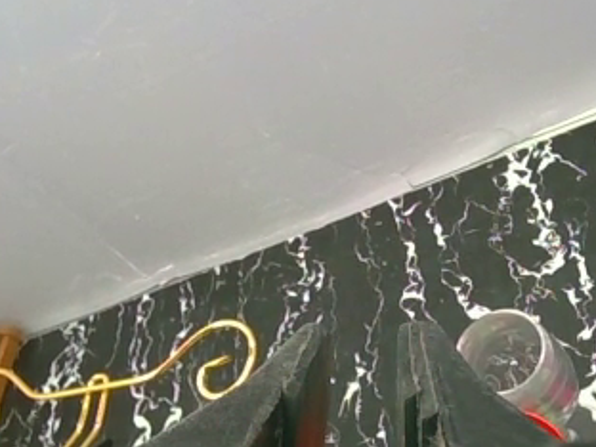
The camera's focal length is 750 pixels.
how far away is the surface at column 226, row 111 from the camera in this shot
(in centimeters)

around 76.4 centimeters

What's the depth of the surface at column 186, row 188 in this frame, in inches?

around 33.2 inches

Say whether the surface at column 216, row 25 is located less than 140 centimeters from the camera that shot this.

yes

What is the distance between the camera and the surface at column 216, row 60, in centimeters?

around 72.1 centimeters

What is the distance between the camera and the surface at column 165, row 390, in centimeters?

around 83.5 centimeters

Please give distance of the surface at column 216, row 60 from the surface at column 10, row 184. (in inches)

around 11.1 inches

